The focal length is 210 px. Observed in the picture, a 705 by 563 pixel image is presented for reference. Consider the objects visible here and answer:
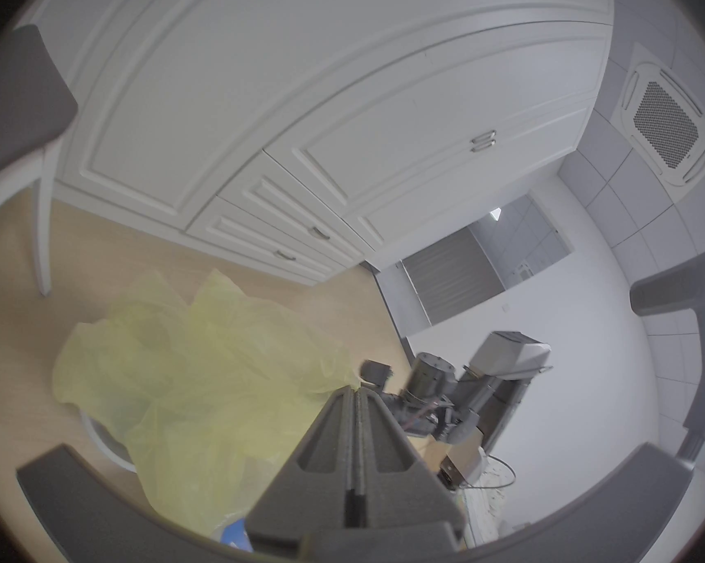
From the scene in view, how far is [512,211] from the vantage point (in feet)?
11.290

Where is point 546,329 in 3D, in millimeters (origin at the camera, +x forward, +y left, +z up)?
(1716, -2044, -508)

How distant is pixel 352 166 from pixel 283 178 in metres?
0.204

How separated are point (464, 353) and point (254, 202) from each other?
7.862 feet

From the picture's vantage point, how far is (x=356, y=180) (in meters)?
0.634

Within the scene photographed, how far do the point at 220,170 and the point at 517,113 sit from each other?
951mm

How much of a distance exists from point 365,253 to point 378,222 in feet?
0.764

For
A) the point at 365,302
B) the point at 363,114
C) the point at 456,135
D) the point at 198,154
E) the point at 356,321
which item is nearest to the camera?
the point at 198,154

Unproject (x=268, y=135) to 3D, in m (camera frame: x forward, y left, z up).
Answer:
(0.407, 0.193, 0.335)

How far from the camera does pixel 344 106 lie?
0.402m

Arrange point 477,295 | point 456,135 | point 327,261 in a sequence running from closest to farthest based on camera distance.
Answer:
point 456,135 < point 327,261 < point 477,295

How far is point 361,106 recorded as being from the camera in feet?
1.347

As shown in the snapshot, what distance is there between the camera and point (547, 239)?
2.705m

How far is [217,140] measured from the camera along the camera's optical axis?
366 millimetres

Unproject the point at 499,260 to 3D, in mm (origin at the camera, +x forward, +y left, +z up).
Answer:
(5077, -4016, 570)

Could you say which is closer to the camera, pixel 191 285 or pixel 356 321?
pixel 191 285

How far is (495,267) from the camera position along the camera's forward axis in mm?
5492

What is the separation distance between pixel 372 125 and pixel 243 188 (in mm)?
381

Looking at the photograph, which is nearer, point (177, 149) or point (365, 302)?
point (177, 149)

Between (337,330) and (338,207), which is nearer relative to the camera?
(338,207)

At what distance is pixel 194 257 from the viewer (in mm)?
637

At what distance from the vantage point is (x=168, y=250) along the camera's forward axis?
550 mm

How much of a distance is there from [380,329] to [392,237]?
4.025 feet
